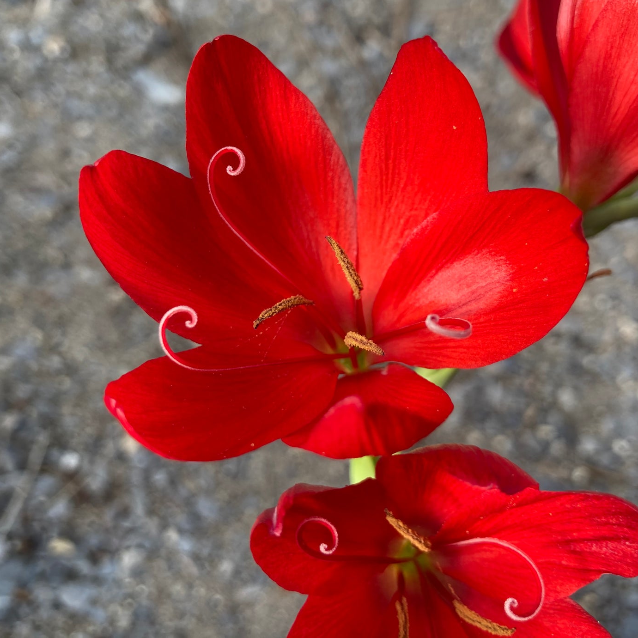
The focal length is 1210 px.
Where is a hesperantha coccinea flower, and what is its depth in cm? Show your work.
Location: (324, 263)
Edge pixels: (122, 288), (579, 216)
Apparent span = sqrt((579 - 122)^2 + (288 - 216)^2) = 463 px
True span ≈ 5.1 cm
Depth = focal length * true span / apparent span = 1210 * 5.1 / 463 = 13.3 cm
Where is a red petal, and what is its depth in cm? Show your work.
Location: (276, 168)
Edge pixels: (211, 42), (352, 325)
Apparent span = sqrt((352 - 211)^2 + (325 - 42)^2) = 316 px
True span ≈ 3.6 cm
Depth = focal length * true span / apparent span = 1210 * 3.6 / 316 = 13.8 cm
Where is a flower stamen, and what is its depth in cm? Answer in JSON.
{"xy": [347, 267], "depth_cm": 13.6}
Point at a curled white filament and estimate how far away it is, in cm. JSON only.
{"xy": [533, 567], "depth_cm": 13.1}
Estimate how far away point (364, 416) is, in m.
0.122
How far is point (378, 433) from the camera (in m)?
0.122
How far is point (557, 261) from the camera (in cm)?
12.6
